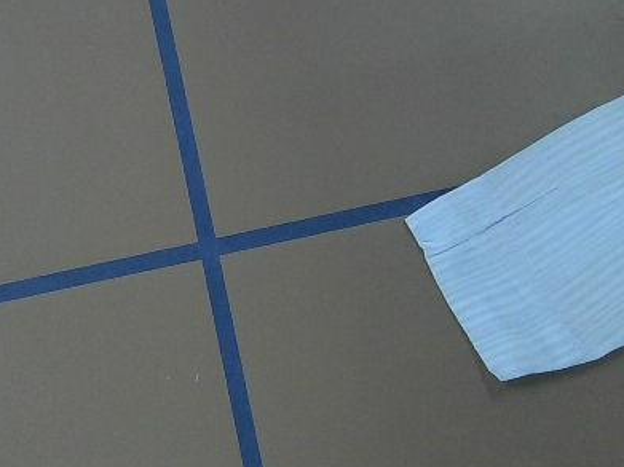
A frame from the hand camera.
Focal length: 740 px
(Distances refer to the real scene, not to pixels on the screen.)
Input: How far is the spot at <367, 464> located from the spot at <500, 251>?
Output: About 135mm apart.
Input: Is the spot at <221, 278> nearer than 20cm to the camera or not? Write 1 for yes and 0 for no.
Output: 0
